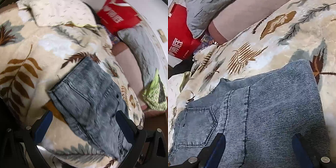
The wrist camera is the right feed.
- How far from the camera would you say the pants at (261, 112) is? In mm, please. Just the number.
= 175
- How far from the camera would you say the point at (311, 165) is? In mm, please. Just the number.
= 61
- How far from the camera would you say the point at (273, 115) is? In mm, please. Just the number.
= 161
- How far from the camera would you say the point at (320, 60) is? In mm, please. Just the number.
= 176
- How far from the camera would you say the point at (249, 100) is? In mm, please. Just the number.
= 205
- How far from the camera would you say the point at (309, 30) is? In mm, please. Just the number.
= 230
